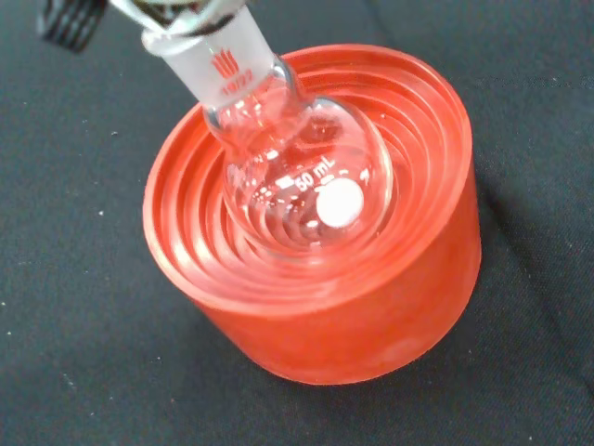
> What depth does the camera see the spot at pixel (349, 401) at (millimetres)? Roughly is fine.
169
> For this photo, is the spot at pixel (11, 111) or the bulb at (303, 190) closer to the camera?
bulb at (303, 190)
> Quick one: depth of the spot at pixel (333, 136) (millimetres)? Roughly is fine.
148
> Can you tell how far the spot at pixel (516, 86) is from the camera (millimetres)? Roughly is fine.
216
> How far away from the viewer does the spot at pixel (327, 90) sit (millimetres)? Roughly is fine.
182
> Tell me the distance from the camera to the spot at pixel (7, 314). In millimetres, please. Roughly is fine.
225
